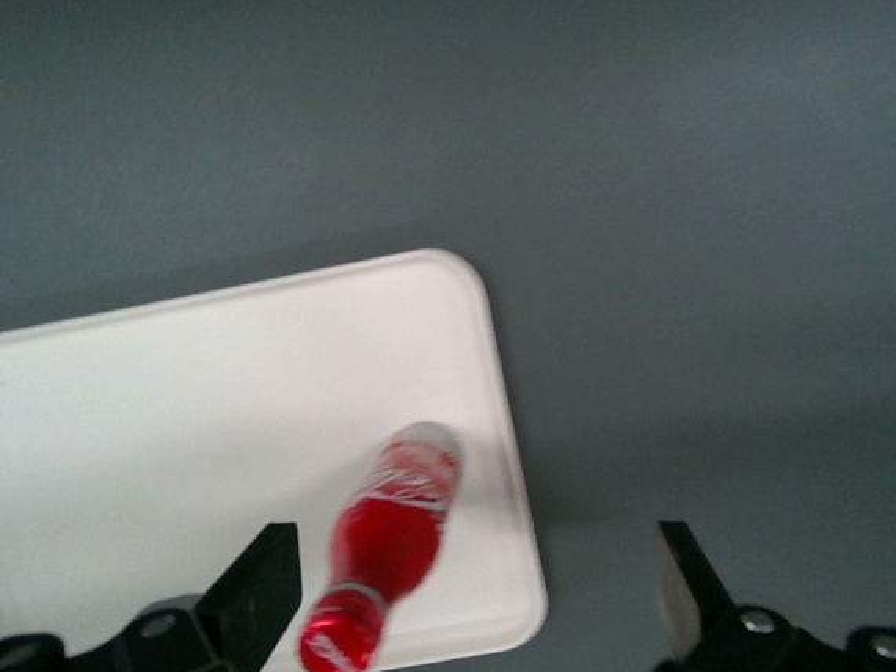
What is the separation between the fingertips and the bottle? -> 116 millimetres.
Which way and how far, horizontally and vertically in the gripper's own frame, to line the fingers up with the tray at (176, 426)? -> 201 millimetres left and 38 millimetres down.
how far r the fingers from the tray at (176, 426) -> 299 millimetres.
